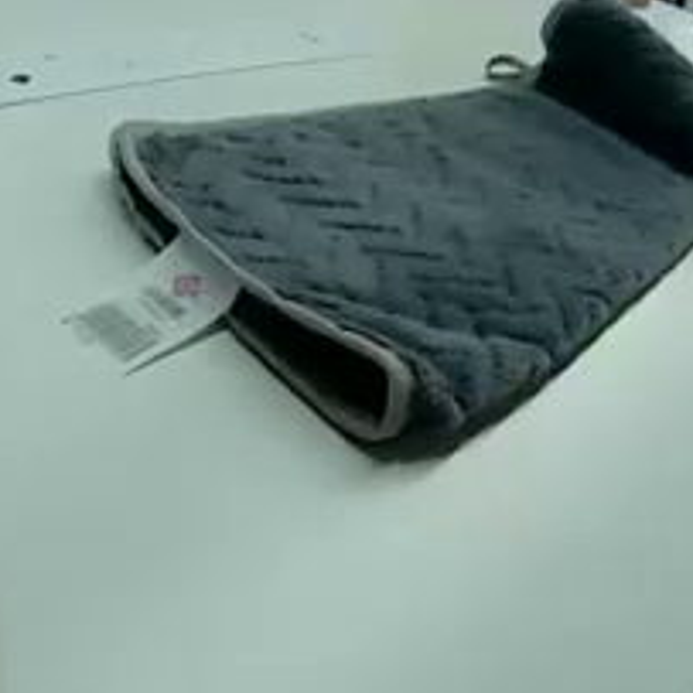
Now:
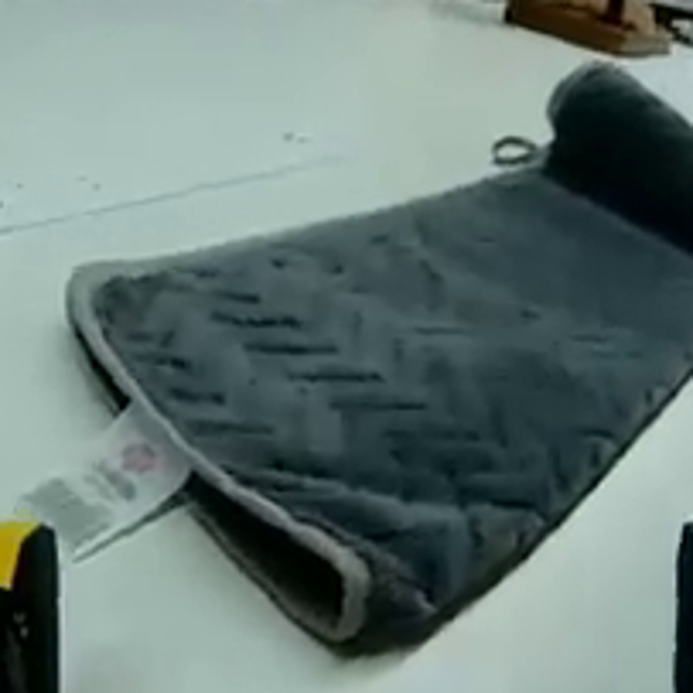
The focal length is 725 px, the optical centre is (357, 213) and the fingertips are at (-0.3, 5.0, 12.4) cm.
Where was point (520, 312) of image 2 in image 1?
[521, 194]
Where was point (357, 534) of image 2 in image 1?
[397, 342]
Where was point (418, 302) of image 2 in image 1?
[430, 176]
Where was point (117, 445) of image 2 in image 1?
[167, 273]
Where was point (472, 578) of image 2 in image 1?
[495, 397]
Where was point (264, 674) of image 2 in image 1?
[312, 470]
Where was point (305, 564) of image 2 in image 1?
[351, 368]
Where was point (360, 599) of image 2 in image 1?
[403, 397]
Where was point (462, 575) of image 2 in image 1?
[486, 391]
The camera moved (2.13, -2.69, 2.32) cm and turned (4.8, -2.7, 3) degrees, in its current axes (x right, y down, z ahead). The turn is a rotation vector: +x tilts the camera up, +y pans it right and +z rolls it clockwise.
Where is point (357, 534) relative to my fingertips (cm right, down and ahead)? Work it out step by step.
In image 1: (397, 342)
Lens distortion: too large to triangulate
Depth by eye ≈ 16.3 cm
Right of the camera ≈ 0.0 cm
Down from the camera ≈ 7.7 cm
From the fingertips = (right, down, depth) - fingertips = (0.0, 7.7, 16.3) - (-0.3, 5.0, 12.4) = (0.3, 2.7, 3.9) cm
Between the fingers? no
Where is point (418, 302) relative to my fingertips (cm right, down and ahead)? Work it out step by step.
In image 1: (430, 176)
Lens distortion: small
With the camera's turn undone = (430, 176) rotated by (-4.8, 2.7, -3) degrees = (464, 232)
Disparity in y = 232 - 302 = -70 px
Pixels from centre = 232 - 213 = 19 px
Depth = (focal length × move down - pixels from centre × move ahead) / disparity = (725 × (-2.69) - 19 × 2.32) / (-70) = (-1950.25 - 44.08) / (-70) = -1994.33 / (-70) = 28.5 cm
Right of the camera = (x - centre x) × depth / focal length = (418 - 357) × 28.5 / 725 = 2.4 cm
Down from the camera = (y - centre y) × depth / focal length = (302 - 213) × 28.5 / 725 = 3.5 cm
From the fingertips = (right, down, depth) - fingertips = (2.4, 3.5, 28.5) - (-0.3, 5.0, 12.4) = (2.7, -1.5, 16.1) cm
Between the fingers? no
